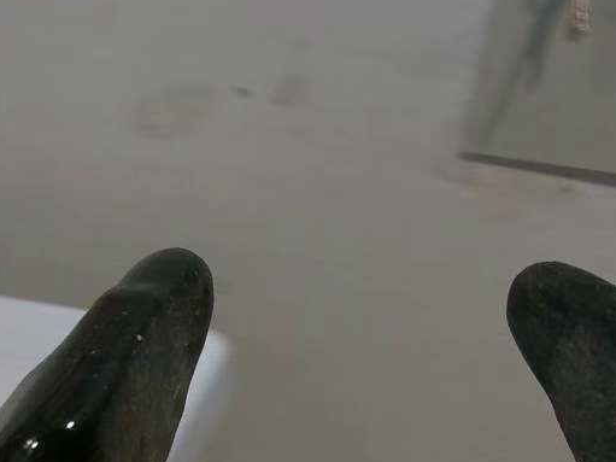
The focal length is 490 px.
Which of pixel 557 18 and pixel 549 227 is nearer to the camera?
pixel 557 18

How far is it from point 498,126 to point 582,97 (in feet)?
0.221

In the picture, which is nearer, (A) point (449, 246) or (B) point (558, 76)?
(B) point (558, 76)

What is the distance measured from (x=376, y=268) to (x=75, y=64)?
0.320 m

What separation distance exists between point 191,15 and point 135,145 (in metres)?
0.124

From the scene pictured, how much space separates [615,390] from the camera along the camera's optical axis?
68 mm

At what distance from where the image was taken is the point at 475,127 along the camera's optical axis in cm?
40.3

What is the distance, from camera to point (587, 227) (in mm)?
418

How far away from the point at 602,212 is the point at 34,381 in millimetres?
455

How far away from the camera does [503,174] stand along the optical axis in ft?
1.356

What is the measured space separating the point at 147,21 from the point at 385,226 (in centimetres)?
26.5

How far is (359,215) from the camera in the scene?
0.443m

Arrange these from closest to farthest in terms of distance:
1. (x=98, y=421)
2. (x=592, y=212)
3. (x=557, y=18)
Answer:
1. (x=98, y=421)
2. (x=557, y=18)
3. (x=592, y=212)

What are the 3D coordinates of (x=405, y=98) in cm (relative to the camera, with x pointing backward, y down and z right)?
(-40.4, -11.0, 8.1)

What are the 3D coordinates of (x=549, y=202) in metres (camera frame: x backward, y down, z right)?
(-0.415, -0.025, 0.209)

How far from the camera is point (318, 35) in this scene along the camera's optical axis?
397mm

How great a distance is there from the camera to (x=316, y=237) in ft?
1.497

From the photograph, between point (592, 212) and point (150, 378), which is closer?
point (150, 378)

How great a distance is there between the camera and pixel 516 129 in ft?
1.308

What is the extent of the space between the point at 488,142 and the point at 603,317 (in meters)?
0.360

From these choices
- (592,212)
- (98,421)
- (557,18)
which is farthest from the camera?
(592,212)

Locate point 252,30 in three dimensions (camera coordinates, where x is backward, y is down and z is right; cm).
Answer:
(-40.3, -16.3, -4.5)

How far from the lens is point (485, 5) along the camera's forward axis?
0.372m
